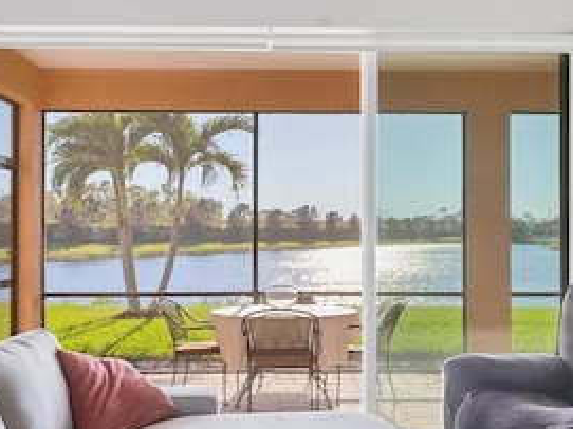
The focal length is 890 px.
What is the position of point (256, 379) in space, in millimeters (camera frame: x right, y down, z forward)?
(-245, 1364, 7325)

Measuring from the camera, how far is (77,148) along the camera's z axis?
8.12 meters

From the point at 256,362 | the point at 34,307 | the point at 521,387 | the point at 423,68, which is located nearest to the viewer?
the point at 521,387

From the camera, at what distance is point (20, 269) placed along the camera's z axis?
7179mm

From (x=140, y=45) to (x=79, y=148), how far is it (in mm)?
3481

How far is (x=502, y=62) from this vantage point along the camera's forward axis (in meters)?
4.90

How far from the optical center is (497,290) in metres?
4.88

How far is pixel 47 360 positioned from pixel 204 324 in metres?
4.93

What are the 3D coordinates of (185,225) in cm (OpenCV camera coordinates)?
(-94, 10, 822)

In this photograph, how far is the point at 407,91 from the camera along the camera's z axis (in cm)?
487

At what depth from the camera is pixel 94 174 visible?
817cm

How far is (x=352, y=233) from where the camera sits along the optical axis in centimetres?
823

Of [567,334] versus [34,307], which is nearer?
[567,334]

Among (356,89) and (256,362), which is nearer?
(256,362)

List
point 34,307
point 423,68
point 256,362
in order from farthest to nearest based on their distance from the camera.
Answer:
point 34,307 > point 256,362 > point 423,68

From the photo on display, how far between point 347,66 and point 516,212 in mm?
3129

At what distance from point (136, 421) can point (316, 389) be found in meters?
3.77

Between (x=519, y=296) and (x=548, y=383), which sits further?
(x=519, y=296)

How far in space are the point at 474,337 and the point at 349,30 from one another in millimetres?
1798

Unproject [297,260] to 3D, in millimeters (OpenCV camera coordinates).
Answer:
(97, 428, 8158)

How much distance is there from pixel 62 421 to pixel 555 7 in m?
3.34

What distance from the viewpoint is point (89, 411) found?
3.11 meters

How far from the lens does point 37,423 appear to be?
2.72 m
